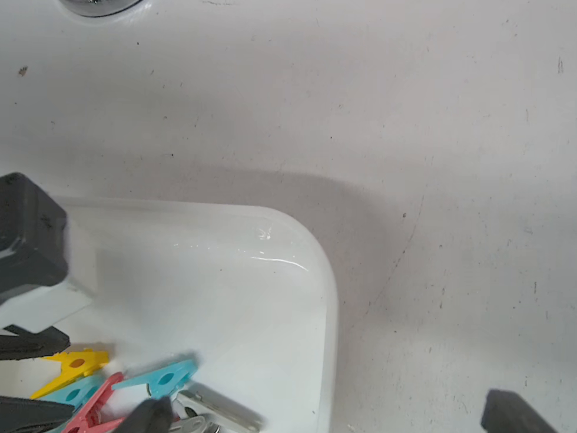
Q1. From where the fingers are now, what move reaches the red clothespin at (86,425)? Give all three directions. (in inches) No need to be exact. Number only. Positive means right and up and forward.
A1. (-5, -6, 4)

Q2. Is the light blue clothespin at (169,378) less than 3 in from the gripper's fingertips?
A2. no

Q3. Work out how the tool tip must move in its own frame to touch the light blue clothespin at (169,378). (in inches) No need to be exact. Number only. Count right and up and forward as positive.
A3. (-3, -5, 4)

